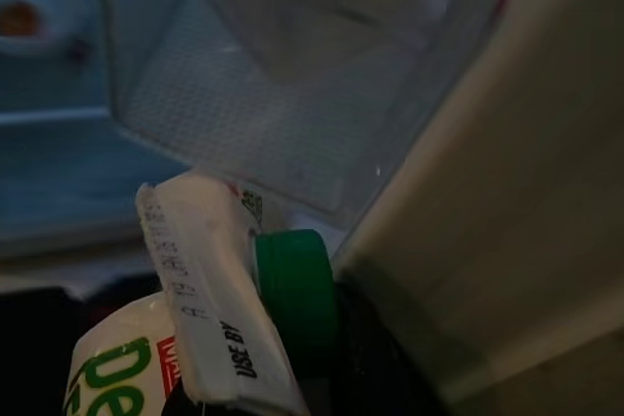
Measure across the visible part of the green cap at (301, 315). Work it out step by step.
Real size ≈ 2.4 cm
Edge pixels: (288, 231), (311, 377)
Size in the image = √((311 − 288)² + (377 − 231)²) = 148 px
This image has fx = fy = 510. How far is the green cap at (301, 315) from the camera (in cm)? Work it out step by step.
Distance from the camera = focal length × real size ÷ size in the image = 510 × 2.4 ÷ 148 = 8.3 cm
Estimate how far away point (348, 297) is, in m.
0.08
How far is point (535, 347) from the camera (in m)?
0.07
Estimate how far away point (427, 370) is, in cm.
8.6
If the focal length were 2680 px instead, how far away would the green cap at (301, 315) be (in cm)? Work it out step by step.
Distance from the camera = focal length × real size ÷ size in the image = 2680 × 2.4 ÷ 148 = 43.5 cm
